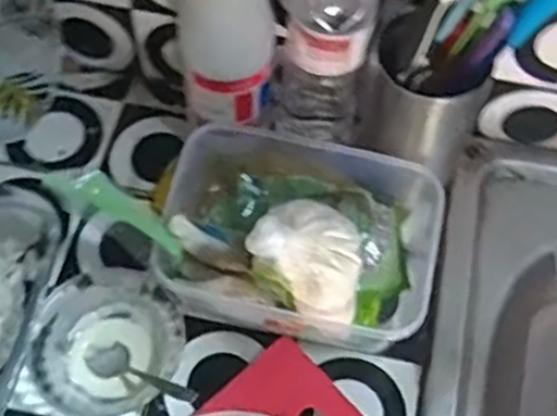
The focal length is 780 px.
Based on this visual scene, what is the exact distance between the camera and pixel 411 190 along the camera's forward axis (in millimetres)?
665

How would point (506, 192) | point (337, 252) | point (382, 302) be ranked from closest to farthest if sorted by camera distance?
point (337, 252) < point (382, 302) < point (506, 192)

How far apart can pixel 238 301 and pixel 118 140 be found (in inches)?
8.92

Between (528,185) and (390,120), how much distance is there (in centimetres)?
16.7

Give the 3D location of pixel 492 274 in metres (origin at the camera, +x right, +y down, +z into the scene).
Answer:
(0.175, 0.054, 0.638)

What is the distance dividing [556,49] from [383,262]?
0.210 m

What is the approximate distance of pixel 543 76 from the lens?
61.6 centimetres

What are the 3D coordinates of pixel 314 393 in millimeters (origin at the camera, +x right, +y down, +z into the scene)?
(27, 140, 589)

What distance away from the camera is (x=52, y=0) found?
26.55 inches

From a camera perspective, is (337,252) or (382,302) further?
(382,302)

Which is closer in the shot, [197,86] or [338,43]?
[338,43]

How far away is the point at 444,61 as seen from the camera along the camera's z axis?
56.5cm

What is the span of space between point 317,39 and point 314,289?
177 mm

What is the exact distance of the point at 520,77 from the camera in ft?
2.043

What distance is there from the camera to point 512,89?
646mm

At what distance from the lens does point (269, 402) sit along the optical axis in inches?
22.97

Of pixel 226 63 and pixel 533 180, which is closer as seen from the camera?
pixel 226 63

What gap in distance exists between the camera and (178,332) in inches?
22.34

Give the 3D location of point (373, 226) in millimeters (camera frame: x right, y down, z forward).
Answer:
(74, 14, 603)

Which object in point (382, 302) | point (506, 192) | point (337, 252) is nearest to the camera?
point (337, 252)

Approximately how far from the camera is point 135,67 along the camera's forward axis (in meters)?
0.732

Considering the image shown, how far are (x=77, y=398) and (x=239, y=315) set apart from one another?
0.127 m

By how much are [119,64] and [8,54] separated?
10.8 cm
